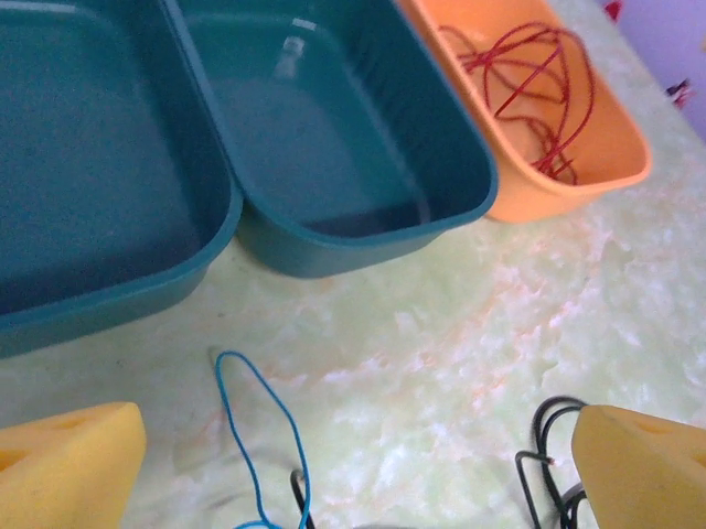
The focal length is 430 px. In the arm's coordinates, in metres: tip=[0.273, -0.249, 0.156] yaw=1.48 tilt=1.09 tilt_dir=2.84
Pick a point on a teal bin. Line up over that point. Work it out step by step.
Teal bin: at (356, 151)
Where the gripper would land: (252, 463)
Error right in the picture ≈ 0.045 m
Error up in the picture ≈ 0.208 m
Picture right, in the arm's axes = (cos(yaw), sin(yaw)) = (cos(1.48), sin(1.48)) = (0.091, 0.996)
Picture up, in the arm's axes = (-sin(yaw), cos(yaw)) = (-0.996, 0.091)
Move = error right * picture right + error up * picture up = 0.045 * (0.091, 0.996) + 0.208 * (-0.996, 0.091) = (-0.203, 0.064) m
New position = tip + move = (0.273, -0.249) + (-0.203, 0.064) = (0.070, -0.185) m
Length of the move = sqrt((-0.203)^2 + 0.064^2) = 0.213 m
Lined up before moving (within 0.02 m)? 0.213 >= 0.02, so no
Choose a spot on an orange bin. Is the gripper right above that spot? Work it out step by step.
Orange bin: at (611, 157)
Where the gripper would land: (252, 463)
Error right in the picture ≈ 0.264 m
Error up in the picture ≈ 0.247 m
Picture right, in the arm's axes = (cos(yaw), sin(yaw)) = (cos(1.48), sin(1.48)) = (0.091, 0.996)
Picture up, in the arm's axes = (-sin(yaw), cos(yaw)) = (-0.996, 0.091)
Move = error right * picture right + error up * picture up = 0.264 * (0.091, 0.996) + 0.247 * (-0.996, 0.091) = (-0.222, 0.285) m
New position = tip + move = (0.273, -0.249) + (-0.222, 0.285) = (0.051, 0.036) m
Length of the move = sqrt((-0.222)^2 + 0.285^2) = 0.361 m
Lined up (within 0.02 m)? 0.361 >= 0.02, so no
